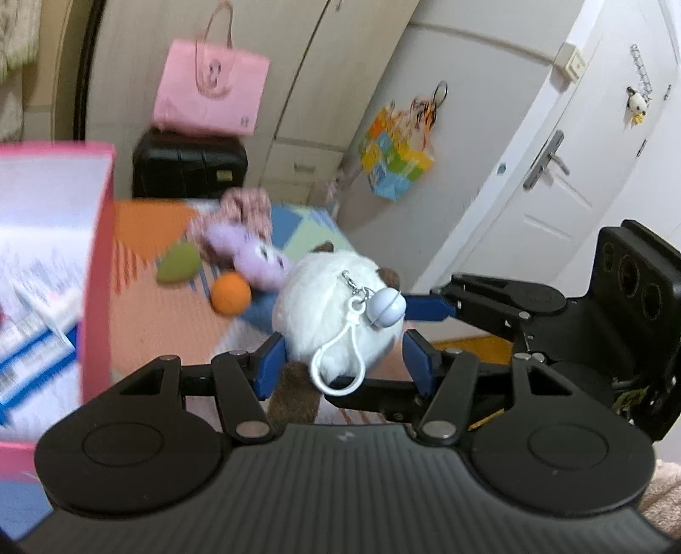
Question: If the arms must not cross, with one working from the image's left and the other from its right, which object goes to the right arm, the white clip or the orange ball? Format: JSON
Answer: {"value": "the white clip"}

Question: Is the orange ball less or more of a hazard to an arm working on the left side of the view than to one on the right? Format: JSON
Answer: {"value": "more"}

